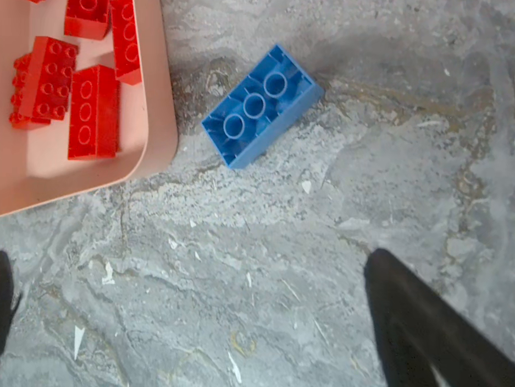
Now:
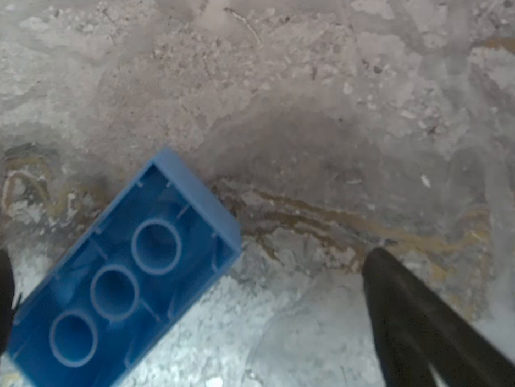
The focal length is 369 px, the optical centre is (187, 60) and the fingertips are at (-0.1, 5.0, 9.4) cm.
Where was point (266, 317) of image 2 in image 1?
[339, 148]
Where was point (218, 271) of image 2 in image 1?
[303, 93]
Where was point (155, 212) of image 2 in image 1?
[276, 68]
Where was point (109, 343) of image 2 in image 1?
[249, 127]
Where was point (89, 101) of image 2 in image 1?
[252, 35]
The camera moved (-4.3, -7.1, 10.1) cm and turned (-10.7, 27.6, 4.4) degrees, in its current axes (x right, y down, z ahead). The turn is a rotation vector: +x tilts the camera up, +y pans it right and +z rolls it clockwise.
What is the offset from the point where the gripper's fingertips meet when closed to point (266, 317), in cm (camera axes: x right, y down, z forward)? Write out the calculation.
Same point in image 1: (339, 148)
Lens distortion: small
With the camera's turn undone = (339, 148) rotated by (10.7, -27.6, -4.4) degrees = (155, 68)
Parallax in y = 68 - 317 = -249 px
Pixels from centre = 68 - 60 = 8 px
Depth = (focal length * move down - pixels from centre * move ahead) / parallax = (369 * (-7.1) - 8 * 10.1) / (-249) = (-2619.9 - 80.8) / (-249) = -2700.7 / (-249) = 10.8 cm
Right of the camera ≈ 2.3 cm
Down from the camera ≈ 7.1 cm
Offset = (right, down, depth) - fingertips = (2.3, 7.1, 10.8) - (-0.1, 5.0, 9.4) = (2.4, 2.1, 1.4) cm
If I closed now, would that point be between the fingertips? no
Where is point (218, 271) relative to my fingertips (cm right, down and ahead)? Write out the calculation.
Same point in image 1: (303, 93)
Lens distortion: small
With the camera's turn undone = (303, 93) rotated by (10.7, -27.6, -4.4) degrees = (120, 21)
Parallax in y = 21 - 271 = -250 px
Pixels from centre = 21 - 60 = -39 px
Depth = (focal length * move down - pixels from centre * move ahead) / parallax = (369 * (-7.1) - (-39) * 10.1) / (-250) = (-2619.9 - (-393.9)) / (-250) = -2226 / (-250) = 8.9 cm
Right of the camera ≈ 0.8 cm
Down from the camera ≈ 4.8 cm
Offset = (right, down, depth) - fingertips = (0.8, 4.8, 8.9) - (-0.1, 5.0, 9.4) = (0.9, -0.2, -0.5) cm
If I closed now, would that point be between the fingertips? yes
